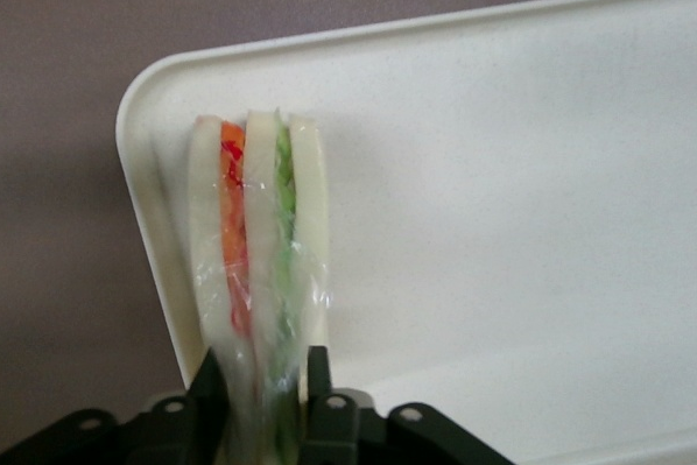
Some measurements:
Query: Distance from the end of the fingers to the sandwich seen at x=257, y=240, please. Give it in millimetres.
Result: approximately 50 mm
